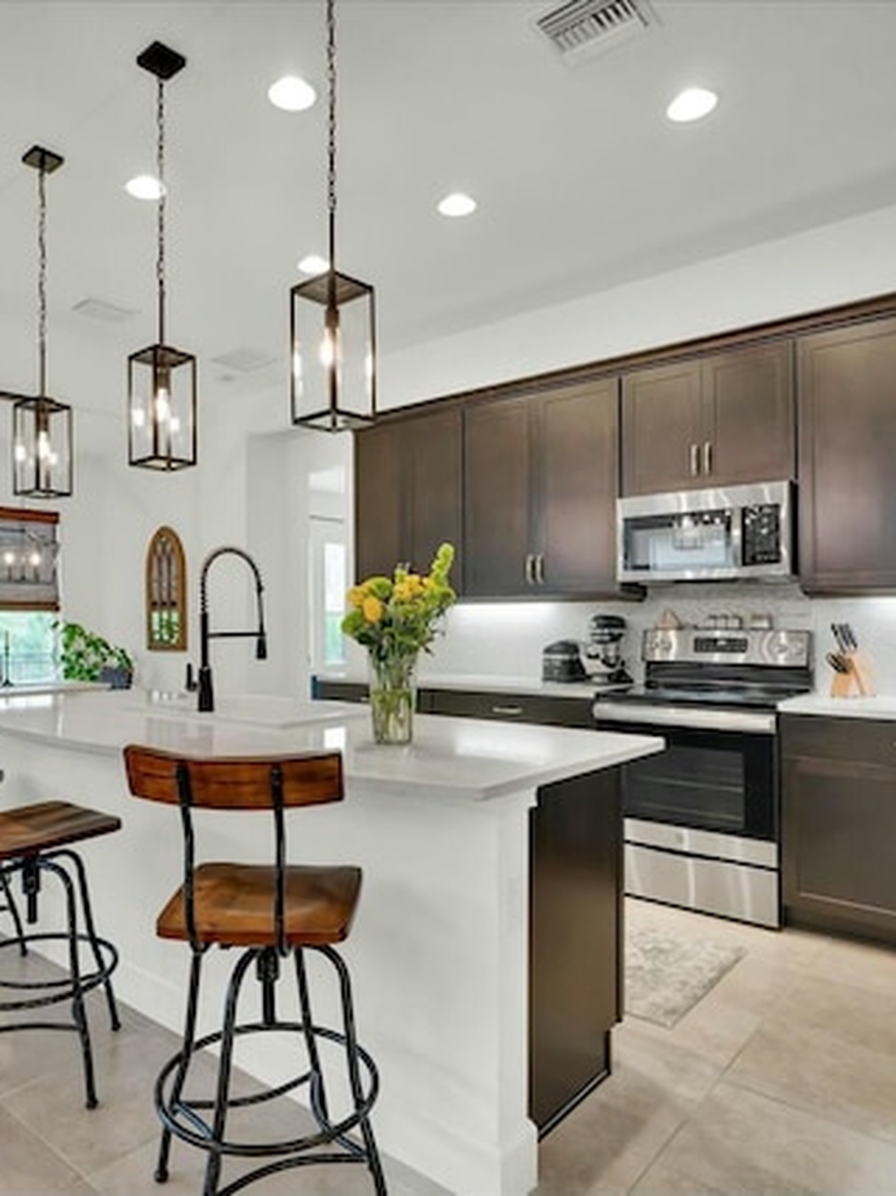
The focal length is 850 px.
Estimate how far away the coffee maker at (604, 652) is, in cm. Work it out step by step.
Opposite edges: (604, 613), (607, 683)
Physical size ≈ 37.7 cm
Size in the image = √((607 − 604)² + (683 − 613)²) = 70 px
Depth = focal length × physical size / size in the image = 850 × 37.7 / 70 = 457.8 cm
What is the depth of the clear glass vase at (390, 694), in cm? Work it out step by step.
Opposite edges: (392, 655), (392, 745)
Physical size ≈ 24.9 cm
Size in the image = 745 − 655 = 90 px
Depth = focal length × physical size / size in the image = 850 × 24.9 / 90 = 235.2 cm
